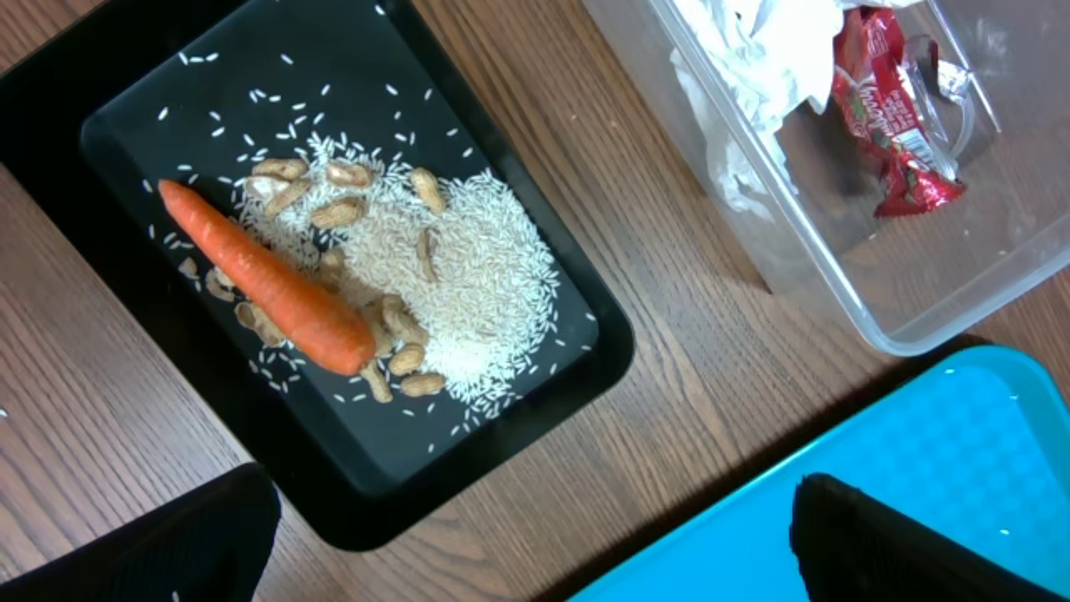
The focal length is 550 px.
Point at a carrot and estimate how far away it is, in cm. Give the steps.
Location: (310, 315)
Opposite edges: (160, 182), (363, 363)
Span in the image = √((363 − 160)² + (363 − 182)²) = 272 px
Physical span ≈ 13.6 cm
Distance from the camera = focal length × physical span / span in the image = 550 × 13.6 / 272 = 27.5 cm
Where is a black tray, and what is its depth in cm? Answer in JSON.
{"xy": [358, 495], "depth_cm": 30.6}
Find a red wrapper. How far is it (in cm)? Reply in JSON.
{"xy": [871, 86], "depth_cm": 25.3}
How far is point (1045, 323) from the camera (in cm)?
32.5
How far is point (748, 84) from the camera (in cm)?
25.3
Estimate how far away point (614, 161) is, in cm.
29.5
